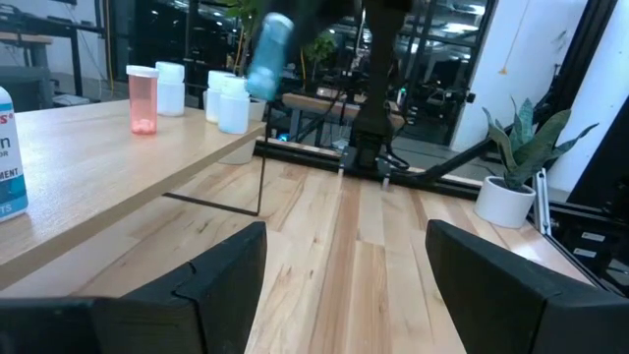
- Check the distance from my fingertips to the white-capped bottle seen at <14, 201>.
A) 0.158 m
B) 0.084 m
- A
